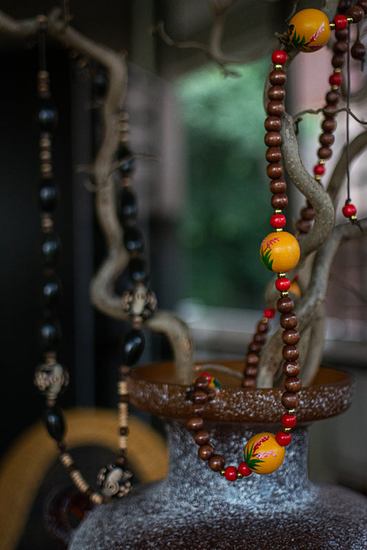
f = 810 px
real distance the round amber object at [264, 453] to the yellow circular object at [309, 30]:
8.2 inches.
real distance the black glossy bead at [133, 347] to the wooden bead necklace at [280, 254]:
5.7 inches.
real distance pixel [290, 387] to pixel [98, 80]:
10.9 inches.
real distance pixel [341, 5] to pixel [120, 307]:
8.8 inches.
